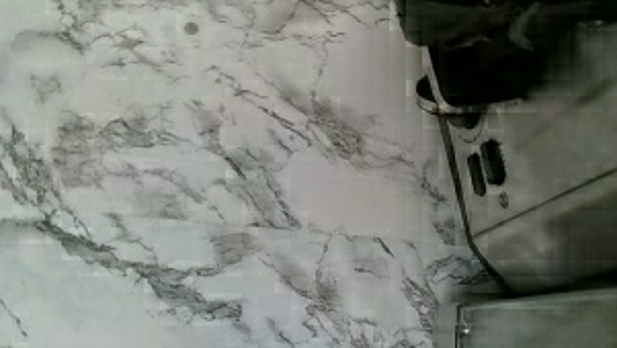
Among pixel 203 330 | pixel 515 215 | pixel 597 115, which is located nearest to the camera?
pixel 597 115

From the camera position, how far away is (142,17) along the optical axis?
286 mm

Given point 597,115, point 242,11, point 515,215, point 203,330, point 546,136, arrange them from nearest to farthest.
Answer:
point 597,115, point 546,136, point 515,215, point 203,330, point 242,11

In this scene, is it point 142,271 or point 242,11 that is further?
point 242,11

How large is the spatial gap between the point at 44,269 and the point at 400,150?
0.153 meters

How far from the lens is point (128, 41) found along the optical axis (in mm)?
282

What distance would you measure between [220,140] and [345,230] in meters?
0.066

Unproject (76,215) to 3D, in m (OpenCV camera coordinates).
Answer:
(-0.092, 0.017, 0.260)

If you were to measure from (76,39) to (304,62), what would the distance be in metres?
0.097

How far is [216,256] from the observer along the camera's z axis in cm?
26.2

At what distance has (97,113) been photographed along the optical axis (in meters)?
0.272

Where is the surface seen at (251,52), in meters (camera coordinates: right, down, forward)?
(-0.026, -0.055, 0.287)

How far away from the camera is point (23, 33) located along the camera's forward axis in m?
0.278

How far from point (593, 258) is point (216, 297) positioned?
0.472ft

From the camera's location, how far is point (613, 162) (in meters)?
0.156

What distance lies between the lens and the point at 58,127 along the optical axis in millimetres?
269

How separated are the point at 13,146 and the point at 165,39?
76mm

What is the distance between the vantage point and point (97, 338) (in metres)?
0.248

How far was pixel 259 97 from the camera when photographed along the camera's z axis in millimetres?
282

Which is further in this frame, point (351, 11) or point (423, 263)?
point (351, 11)

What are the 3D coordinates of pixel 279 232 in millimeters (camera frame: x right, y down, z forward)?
(-12, 25, 267)

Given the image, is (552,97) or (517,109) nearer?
(552,97)

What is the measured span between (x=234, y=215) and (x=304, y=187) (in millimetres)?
32
